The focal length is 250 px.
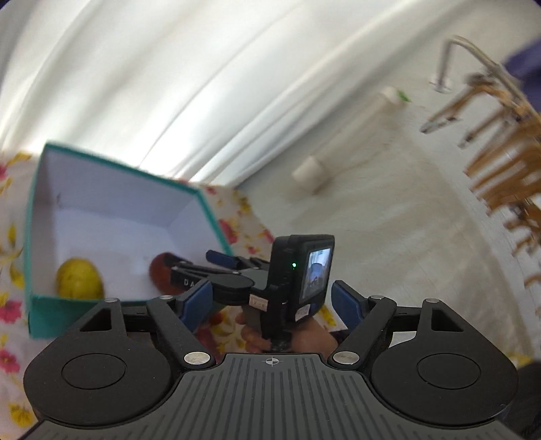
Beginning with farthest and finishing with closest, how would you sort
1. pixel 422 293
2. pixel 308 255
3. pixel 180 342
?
pixel 422 293
pixel 308 255
pixel 180 342

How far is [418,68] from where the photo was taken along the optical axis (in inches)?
23.73

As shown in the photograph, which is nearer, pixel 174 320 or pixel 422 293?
pixel 174 320

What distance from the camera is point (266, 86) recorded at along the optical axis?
0.504 m

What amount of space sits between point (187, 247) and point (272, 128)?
16.58 inches

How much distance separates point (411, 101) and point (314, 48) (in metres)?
0.376

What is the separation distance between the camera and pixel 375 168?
69.0 centimetres

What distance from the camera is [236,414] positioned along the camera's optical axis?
0.040 m

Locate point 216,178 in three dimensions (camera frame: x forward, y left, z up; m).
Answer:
(0.748, 0.161, 0.137)

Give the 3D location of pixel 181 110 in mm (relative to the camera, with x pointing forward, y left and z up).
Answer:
(444, 175, 223)

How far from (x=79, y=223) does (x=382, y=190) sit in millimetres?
731

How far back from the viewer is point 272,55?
0.431 m

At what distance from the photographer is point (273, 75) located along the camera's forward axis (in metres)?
0.483

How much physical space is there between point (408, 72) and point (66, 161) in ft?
2.957

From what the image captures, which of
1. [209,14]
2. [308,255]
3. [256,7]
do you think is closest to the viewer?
[308,255]

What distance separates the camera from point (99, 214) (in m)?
0.346

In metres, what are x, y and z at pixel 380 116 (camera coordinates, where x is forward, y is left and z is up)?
(0.660, -0.330, 0.320)

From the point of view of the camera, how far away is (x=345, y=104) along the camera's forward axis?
70.2 cm

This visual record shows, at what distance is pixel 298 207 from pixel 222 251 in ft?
1.458

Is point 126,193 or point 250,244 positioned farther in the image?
point 250,244

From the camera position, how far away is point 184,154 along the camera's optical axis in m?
0.562

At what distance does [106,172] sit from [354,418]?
0.379 m

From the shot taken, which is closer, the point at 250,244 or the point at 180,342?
the point at 180,342
